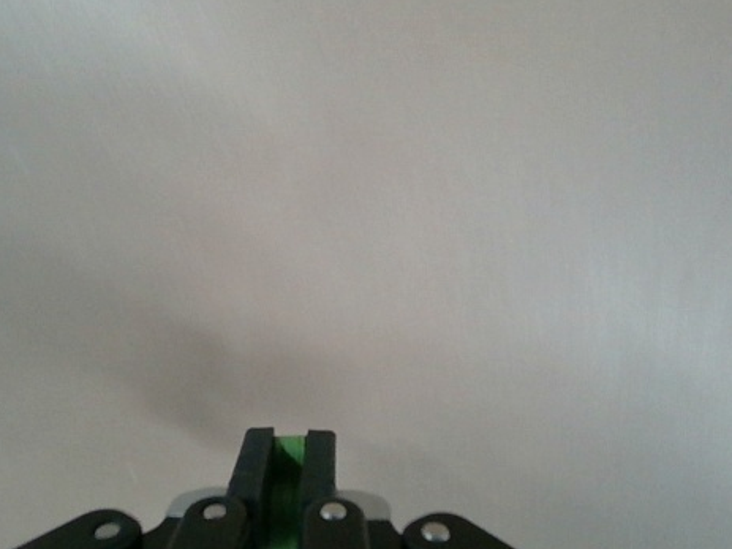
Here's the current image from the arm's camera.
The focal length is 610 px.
Q: What is the depth value of the spot at pixel column 174, row 519? No need to be exact.
A: ~124 mm
Q: Depth estimate for the chunky green letter at pixel column 286, row 450, please. No need to be exact.
A: ~151 mm
Q: Depth to the spot at pixel column 348, row 227, please. No need to be exact.
A: ~202 mm
Q: Need depth of the spot at pixel column 429, row 95 from the camera. No need to be exact.
A: ~198 mm
Q: What's the range from the camera to the spot at pixel column 32, row 492? No need to be exact.
A: ~208 mm
Q: Q: distance between the spot at pixel column 429, row 95 and the chunky green letter at pixel column 286, row 450? No need to be exact.
A: ~119 mm
Q: Guess how far the spot at pixel column 56, row 454 is from the lens. No need to be exact.
A: ~207 mm
